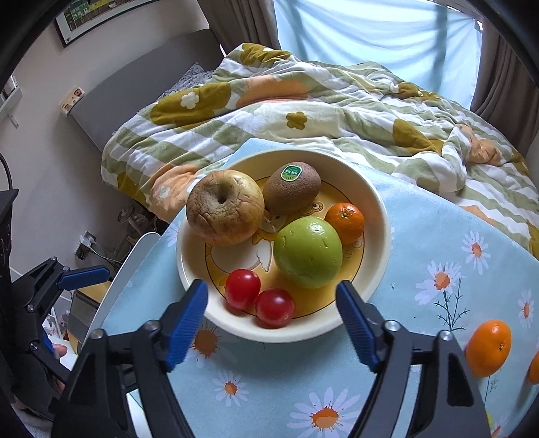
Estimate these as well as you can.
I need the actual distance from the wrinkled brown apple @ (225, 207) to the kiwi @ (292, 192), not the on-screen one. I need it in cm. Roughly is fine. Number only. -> 6
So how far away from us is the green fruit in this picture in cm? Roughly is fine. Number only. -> 14
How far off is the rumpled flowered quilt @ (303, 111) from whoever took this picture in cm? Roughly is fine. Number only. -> 56
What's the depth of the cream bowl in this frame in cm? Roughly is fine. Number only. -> 17
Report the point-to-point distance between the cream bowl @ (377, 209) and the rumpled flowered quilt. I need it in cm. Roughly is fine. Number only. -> 52
